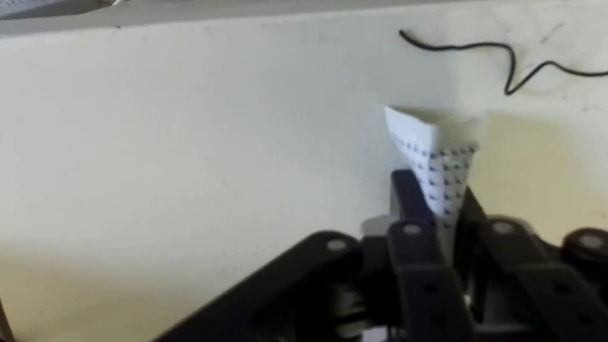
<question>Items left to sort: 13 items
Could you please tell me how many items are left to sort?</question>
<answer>13 items</answer>
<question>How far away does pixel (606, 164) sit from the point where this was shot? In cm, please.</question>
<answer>16.3 cm</answer>
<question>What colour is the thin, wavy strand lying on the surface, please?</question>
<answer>Black</answer>
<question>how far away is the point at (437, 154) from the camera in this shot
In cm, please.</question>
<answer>14.5 cm</answer>
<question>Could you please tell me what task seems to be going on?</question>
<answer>Picking up or moving a small item</answer>
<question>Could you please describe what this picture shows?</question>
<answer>A black robotic gripper holds a white, patterned, paper-like piece above a pale surface, with a thin dark wire or string lying nearby.</answer>
